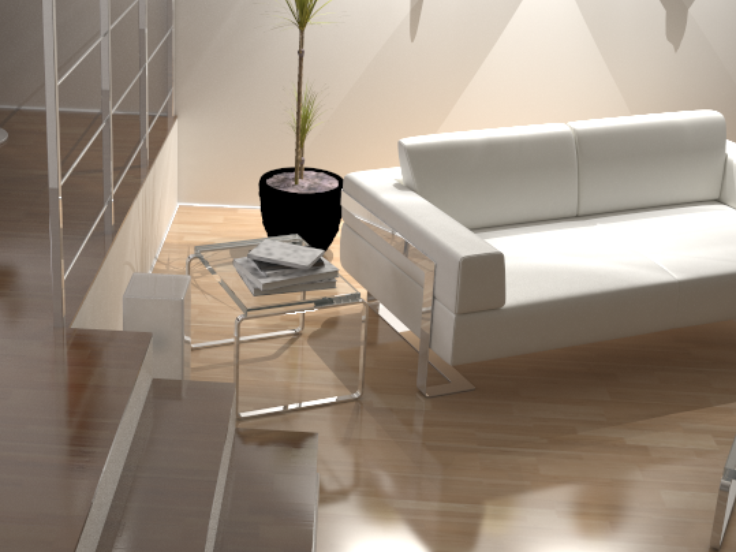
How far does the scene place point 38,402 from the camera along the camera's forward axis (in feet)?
10.1

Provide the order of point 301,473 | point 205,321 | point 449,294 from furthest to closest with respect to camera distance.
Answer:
point 205,321 → point 449,294 → point 301,473

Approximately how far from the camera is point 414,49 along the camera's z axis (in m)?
5.48

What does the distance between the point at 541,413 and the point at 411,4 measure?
2.14 meters

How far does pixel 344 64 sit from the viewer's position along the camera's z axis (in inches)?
217

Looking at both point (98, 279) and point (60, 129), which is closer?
point (98, 279)

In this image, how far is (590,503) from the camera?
367 centimetres

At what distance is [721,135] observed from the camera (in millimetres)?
4990

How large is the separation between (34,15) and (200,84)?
834 millimetres

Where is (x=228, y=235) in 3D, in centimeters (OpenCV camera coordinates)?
(-64, -18, 544)

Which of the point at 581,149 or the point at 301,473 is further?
the point at 581,149

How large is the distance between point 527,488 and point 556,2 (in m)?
2.54

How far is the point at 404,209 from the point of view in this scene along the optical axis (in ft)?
13.8

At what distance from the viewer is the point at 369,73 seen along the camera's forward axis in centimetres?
552

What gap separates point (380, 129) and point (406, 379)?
1.71 meters

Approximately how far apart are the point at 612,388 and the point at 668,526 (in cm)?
81

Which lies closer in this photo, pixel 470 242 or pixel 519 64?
pixel 470 242

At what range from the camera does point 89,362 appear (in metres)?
3.30

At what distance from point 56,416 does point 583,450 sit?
174 cm

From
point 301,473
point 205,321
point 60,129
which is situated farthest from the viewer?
point 60,129

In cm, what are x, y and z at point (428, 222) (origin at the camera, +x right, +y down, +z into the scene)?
(20, -19, 410)

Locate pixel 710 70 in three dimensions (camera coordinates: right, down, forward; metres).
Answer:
(1.55, -0.94, 5.54)

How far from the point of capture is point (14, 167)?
4.78 meters
